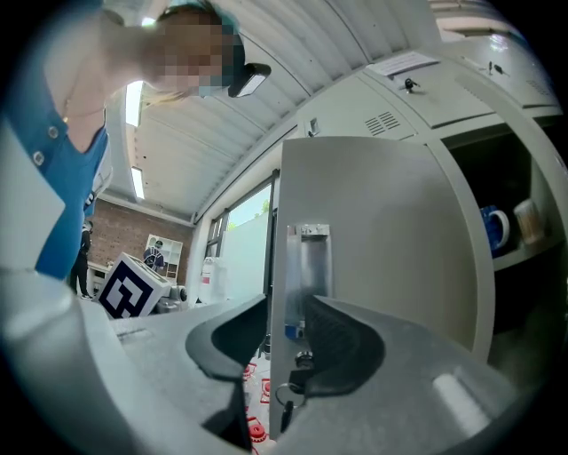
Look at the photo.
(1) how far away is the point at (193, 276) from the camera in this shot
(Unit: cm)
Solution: From where the picture was taken, the point at (193, 276) is about 300.0 centimetres away.
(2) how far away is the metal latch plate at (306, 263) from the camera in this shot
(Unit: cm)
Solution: From where the picture was taken, the metal latch plate at (306, 263) is about 11.9 centimetres away.
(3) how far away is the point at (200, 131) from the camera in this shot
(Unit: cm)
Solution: From where the picture was taken, the point at (200, 131) is about 152.0 centimetres away.
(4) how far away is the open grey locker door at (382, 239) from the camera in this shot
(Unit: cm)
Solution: From where the picture was taken, the open grey locker door at (382, 239) is about 11.6 centimetres away.
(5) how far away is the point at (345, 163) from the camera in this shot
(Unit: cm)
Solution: From where the picture was taken, the point at (345, 163) is about 15.7 centimetres away.
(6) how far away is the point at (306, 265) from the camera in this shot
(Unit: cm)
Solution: From where the picture was taken, the point at (306, 265) is about 11.9 centimetres away.
